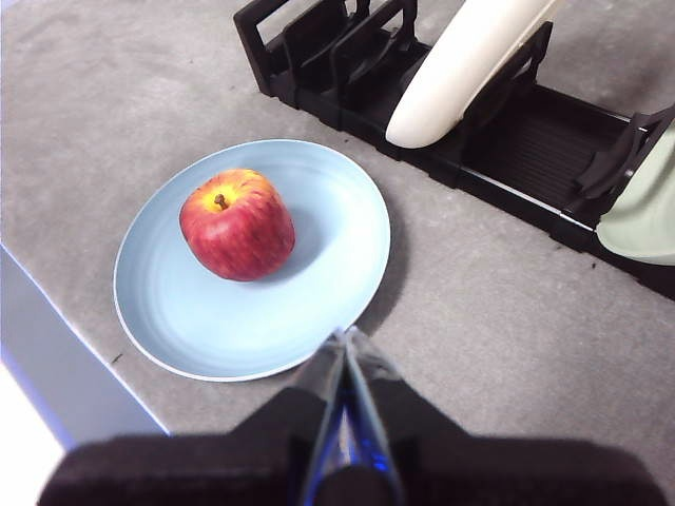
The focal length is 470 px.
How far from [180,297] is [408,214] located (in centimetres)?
18.0

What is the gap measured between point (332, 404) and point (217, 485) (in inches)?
1.82

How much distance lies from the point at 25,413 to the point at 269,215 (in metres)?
0.214

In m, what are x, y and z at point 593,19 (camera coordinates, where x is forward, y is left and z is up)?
(0.447, -0.232, 0.218)

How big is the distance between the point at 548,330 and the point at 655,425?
0.240 feet

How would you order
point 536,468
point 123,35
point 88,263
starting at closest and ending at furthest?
1. point 536,468
2. point 88,263
3. point 123,35

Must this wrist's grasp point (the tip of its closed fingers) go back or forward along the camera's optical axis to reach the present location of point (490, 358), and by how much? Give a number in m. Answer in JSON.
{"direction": "forward", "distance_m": 0.161}

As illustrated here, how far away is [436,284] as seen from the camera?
0.328 metres

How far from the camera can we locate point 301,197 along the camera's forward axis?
1.248 ft

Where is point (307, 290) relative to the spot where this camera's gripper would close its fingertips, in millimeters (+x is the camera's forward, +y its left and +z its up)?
(201, 27, -2)

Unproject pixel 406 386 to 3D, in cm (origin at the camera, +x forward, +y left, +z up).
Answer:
(9.8, -1.2, -2.8)

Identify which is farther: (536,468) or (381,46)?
(381,46)

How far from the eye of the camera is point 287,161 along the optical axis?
0.394 m

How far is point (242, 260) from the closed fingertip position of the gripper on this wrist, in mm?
185

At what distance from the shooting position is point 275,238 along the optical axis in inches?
12.23

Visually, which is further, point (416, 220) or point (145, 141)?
point (145, 141)

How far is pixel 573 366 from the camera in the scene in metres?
0.284

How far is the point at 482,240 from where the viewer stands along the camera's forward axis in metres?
0.340

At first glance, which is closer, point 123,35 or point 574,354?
point 574,354

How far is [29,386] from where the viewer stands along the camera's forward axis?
331mm

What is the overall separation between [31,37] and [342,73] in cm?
44.9

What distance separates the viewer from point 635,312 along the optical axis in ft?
0.971

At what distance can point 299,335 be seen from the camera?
0.315 meters

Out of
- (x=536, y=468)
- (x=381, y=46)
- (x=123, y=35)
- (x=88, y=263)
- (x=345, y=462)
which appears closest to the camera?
(x=536, y=468)

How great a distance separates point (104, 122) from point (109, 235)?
5.74 inches

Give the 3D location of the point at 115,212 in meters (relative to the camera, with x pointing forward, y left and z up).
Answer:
(0.408, 0.197, 0.033)

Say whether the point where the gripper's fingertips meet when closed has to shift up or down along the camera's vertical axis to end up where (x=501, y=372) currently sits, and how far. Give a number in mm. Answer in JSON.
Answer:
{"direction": "down", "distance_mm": 48}
